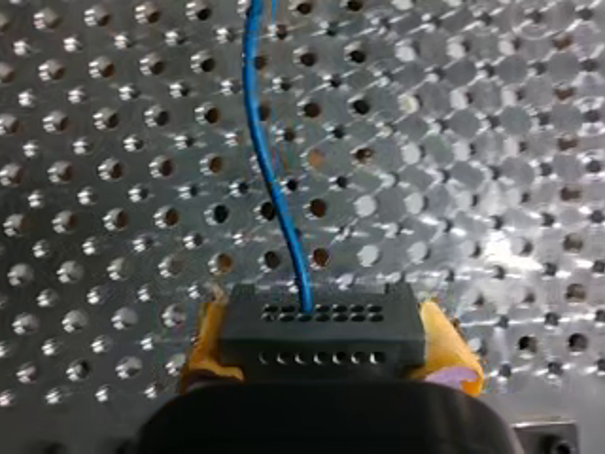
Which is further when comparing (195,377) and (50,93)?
(50,93)

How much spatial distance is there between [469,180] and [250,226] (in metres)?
0.09

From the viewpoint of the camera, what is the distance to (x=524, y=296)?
226 millimetres

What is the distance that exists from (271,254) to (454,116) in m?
0.09

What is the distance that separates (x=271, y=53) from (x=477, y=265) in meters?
0.12

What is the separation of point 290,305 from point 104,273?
0.13m

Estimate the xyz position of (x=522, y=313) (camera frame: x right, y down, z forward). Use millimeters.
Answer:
(88, 34, 226)

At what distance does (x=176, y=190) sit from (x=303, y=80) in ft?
0.22

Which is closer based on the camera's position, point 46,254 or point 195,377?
point 195,377

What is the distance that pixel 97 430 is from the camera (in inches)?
9.05

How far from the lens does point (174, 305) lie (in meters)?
0.23

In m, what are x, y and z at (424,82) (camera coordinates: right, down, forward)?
(0.048, -0.057, 0.225)

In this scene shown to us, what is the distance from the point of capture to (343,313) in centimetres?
12.2

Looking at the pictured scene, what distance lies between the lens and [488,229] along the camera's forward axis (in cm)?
22.6

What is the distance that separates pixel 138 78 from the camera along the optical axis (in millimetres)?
228

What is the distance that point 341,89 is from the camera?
22.6 centimetres

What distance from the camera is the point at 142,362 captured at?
0.23 m

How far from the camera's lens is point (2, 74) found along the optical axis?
229mm

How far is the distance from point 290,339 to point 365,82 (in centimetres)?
14.1

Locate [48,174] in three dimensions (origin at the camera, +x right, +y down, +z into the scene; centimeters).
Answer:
(-10.1, -2.1, 22.9)

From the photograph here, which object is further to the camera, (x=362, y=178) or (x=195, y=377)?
(x=362, y=178)
